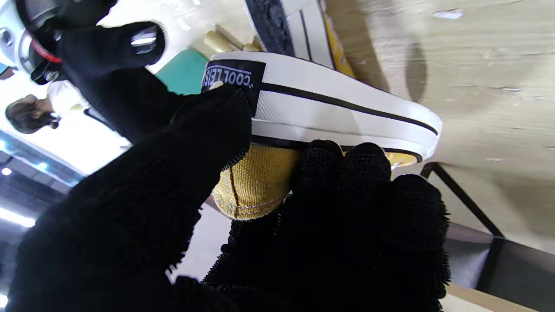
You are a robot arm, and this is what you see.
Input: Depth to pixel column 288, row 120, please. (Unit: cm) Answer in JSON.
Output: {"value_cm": 11.9}
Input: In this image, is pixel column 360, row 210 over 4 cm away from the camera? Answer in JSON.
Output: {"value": true}
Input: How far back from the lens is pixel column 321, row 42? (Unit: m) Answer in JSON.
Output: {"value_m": 0.214}
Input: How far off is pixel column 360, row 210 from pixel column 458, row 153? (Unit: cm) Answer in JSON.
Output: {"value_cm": 27.2}
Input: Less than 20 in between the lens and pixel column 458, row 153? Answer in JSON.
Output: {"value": true}
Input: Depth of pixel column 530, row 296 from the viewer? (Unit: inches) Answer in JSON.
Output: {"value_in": 12.7}
